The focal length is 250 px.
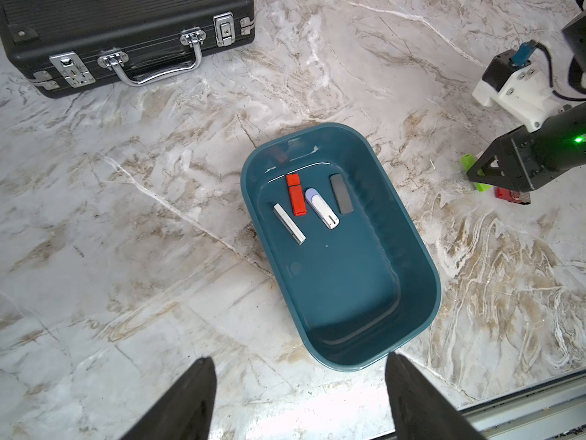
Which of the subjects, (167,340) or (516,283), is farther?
(516,283)

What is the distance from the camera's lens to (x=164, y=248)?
0.986ft

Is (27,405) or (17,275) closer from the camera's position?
(27,405)

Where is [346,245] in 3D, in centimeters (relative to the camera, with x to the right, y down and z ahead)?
(7.1, 3.2, 32.0)

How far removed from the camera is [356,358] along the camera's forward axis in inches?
9.57

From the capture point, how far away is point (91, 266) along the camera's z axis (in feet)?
0.94

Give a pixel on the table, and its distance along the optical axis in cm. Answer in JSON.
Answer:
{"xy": [107, 266], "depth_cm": 28.9}

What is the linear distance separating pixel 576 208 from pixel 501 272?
191 mm

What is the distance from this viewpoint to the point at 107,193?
31.1 cm

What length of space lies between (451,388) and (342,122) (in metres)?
0.36

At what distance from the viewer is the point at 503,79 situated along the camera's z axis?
27.7cm

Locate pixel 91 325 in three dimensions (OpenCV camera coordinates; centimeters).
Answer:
(-21.8, 10.7, 27.2)

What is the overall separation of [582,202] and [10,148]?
82.3 centimetres

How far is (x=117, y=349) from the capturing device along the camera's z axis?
0.27 metres

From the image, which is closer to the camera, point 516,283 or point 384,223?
point 384,223

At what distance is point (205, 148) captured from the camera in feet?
1.12

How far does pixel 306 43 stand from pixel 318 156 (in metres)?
0.20

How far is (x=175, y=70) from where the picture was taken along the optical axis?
358 mm

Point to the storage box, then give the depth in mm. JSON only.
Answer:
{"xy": [352, 289], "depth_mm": 306}
